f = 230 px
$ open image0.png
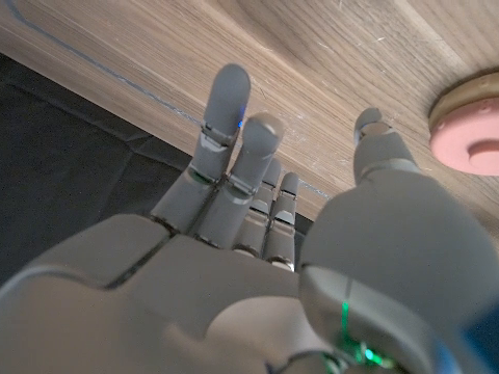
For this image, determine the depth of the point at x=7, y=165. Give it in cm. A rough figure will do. 59 cm.
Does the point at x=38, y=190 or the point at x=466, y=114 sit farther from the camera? The point at x=38, y=190.
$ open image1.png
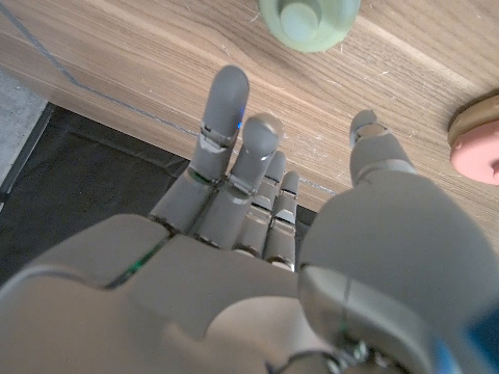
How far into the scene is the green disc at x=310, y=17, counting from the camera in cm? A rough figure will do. 14 cm.
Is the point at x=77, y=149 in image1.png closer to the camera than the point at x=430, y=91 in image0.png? No.
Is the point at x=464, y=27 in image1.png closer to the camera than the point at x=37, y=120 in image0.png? Yes.
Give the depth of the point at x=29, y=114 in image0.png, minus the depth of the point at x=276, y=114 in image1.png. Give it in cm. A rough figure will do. 31 cm.
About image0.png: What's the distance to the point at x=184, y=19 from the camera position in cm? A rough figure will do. 25 cm.
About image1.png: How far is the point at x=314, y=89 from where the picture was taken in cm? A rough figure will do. 23 cm.
